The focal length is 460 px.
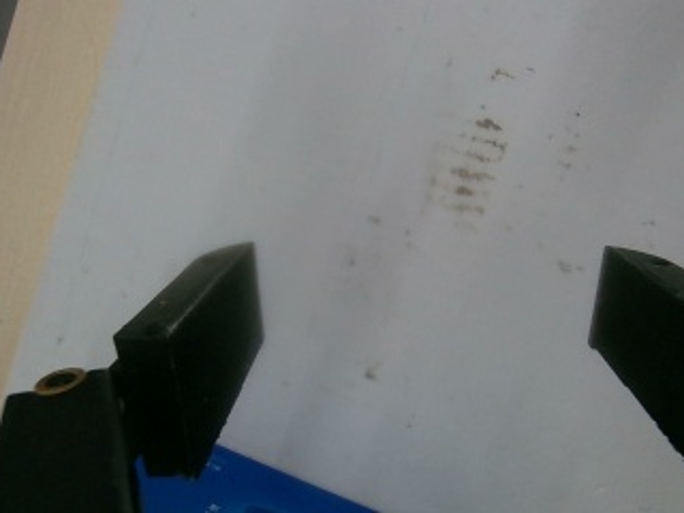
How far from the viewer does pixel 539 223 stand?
0.285 m

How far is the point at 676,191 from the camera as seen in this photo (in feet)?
0.888

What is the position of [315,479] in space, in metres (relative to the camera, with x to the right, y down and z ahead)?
(-0.017, 0.151, 0.314)

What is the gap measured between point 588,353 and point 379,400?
0.454 ft

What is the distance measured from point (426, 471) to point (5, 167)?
372mm

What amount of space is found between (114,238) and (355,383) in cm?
19.5

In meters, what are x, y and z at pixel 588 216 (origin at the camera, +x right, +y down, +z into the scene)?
(0.156, -0.025, 0.280)

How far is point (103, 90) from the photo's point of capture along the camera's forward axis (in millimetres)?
332

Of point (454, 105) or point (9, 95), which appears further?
point (9, 95)

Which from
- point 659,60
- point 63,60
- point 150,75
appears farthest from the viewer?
point 63,60

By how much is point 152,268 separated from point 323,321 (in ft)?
0.409

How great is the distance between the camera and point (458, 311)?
0.295 m

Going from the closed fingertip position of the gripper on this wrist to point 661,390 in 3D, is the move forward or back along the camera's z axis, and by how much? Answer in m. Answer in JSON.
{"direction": "back", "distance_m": 0.033}

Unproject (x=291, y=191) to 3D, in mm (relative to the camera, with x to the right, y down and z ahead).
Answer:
(-33, -43, 312)

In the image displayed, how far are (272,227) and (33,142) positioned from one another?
19.5 cm

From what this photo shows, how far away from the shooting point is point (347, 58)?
0.996ft

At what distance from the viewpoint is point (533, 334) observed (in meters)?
0.288

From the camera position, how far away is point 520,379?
0.951 ft

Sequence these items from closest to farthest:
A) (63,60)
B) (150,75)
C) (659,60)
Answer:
(659,60) → (150,75) → (63,60)

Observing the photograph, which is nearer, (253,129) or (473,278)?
(473,278)

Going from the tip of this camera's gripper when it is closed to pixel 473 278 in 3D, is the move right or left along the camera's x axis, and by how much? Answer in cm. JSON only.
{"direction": "right", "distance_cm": 6.5}

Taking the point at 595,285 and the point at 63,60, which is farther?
the point at 63,60

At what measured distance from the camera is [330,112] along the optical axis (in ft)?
1.004

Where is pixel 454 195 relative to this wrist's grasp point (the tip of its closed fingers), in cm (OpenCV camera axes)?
(5.3, -4.6, 18.2)

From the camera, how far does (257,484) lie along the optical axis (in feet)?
1.034

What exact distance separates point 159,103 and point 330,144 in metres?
0.122

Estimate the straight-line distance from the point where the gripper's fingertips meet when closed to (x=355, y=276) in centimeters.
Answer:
19.5
